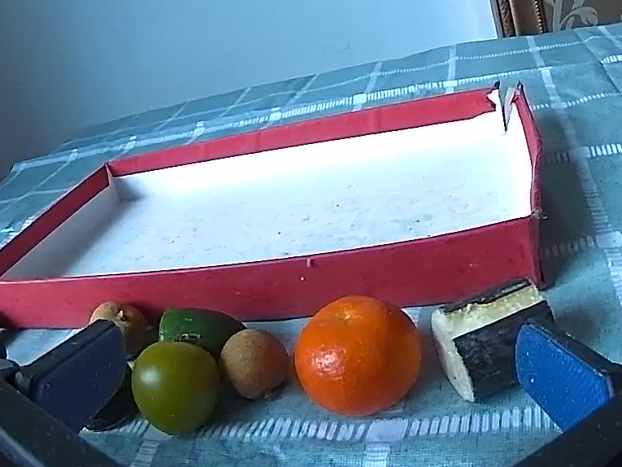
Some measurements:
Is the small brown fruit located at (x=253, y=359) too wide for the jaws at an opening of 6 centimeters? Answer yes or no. No.
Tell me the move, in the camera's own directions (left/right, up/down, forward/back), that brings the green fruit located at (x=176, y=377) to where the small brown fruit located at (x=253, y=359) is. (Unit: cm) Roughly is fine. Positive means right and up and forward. [3, 0, 1]
